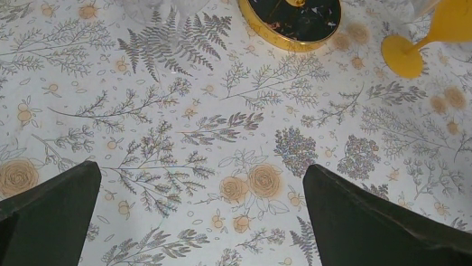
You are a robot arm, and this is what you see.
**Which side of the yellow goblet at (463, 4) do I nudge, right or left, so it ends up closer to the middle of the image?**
Right.

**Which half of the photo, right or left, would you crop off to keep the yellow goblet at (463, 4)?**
Left.

